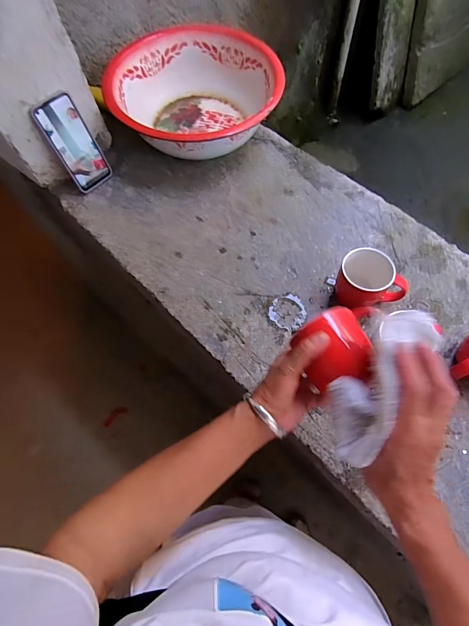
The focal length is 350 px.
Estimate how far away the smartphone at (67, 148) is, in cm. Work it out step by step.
Edges: (47, 100), (99, 185)
True span across the view ~ 18.7 cm
Span in the image = sqrt((99 - 47)**2 + (185 - 100)**2) = 100 px
Distance = focal length * true span / span in the image = 350 * 18.7 / 100 = 65.5 cm
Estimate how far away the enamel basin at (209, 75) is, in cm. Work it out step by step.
Edges: (101, 89), (285, 89)
True span across the view ~ 39.4 cm
Span in the image = 285 - 101 = 184 px
Distance = focal length * true span / span in the image = 350 * 39.4 / 184 = 74.9 cm
